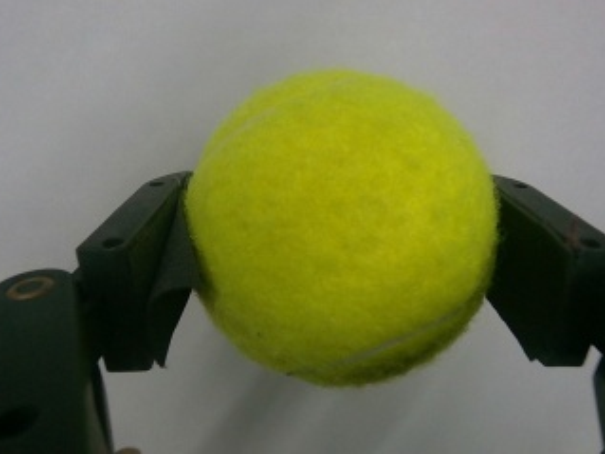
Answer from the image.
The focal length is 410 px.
Pixel (192, 354) appears at a camera distance of 146 millimetres.
In this photo, of pixel (179, 409) and pixel (313, 170), the one closer to the camera is pixel (313, 170).
The distance of pixel (78, 114) from pixel (313, 170) is about 114 millimetres.
From the viewpoint of this photo, pixel (391, 120) is 80 millimetres away.
Between pixel (349, 128) and pixel (315, 46), the nearer to the camera turns out to be pixel (349, 128).
